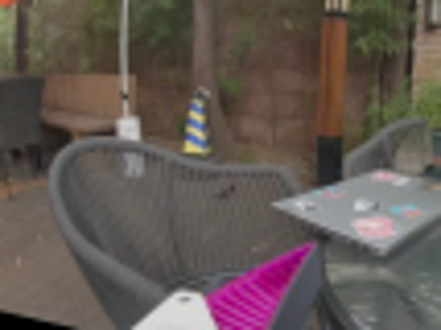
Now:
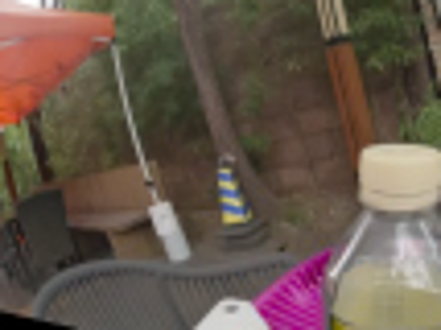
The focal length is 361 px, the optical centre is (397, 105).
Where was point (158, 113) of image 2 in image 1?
[149, 32]
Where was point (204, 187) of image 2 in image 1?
[168, 115]
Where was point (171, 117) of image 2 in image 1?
[160, 39]
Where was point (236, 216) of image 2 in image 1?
[197, 148]
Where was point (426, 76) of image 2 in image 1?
[402, 70]
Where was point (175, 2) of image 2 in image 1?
out of view
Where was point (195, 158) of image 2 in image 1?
[167, 85]
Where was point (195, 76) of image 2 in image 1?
[196, 8]
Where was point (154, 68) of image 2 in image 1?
out of view
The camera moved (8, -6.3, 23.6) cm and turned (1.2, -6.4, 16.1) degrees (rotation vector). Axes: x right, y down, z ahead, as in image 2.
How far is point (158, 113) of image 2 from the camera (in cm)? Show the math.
In image 1: (149, 32)
Lens distortion: too large to triangulate
Estimated depth ≈ 277.6 cm
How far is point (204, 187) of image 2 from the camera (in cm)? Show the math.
In image 1: (168, 115)
Lens distortion: too large to triangulate
Estimated depth ≈ 285.6 cm
